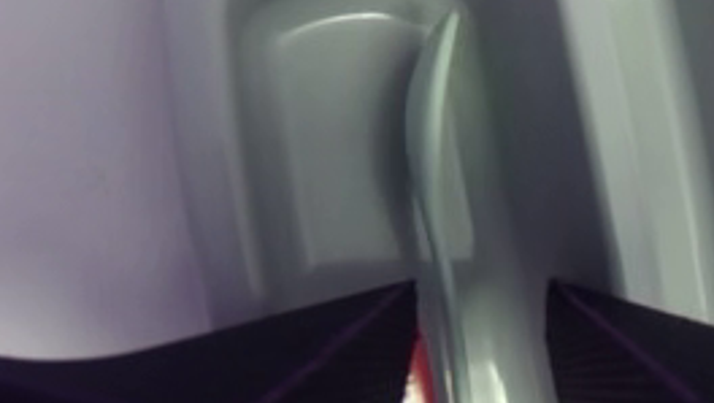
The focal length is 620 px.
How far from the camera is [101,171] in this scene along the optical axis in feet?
0.41

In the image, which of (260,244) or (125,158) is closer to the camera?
(260,244)

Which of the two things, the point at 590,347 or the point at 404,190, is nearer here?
the point at 590,347

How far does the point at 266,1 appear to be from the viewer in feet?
0.37

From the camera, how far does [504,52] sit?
0.379 feet

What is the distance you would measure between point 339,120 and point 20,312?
0.08 meters

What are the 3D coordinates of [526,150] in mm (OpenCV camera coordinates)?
(33, -10, 115)

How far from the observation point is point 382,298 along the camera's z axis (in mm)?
92

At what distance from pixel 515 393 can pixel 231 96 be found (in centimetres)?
8.6

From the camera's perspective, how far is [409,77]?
5.10 inches

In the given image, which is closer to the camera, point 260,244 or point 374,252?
point 260,244

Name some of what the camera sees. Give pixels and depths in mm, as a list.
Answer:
- pale green spoon (428,166): 117 mm

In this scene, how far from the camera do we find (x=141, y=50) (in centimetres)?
12.6

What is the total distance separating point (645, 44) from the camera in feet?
0.43

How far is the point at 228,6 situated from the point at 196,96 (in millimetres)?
16

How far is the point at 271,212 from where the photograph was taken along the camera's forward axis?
12.1 cm

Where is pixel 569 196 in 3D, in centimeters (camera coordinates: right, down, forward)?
(3.8, -0.1, 10.5)

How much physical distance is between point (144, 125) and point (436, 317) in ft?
0.24
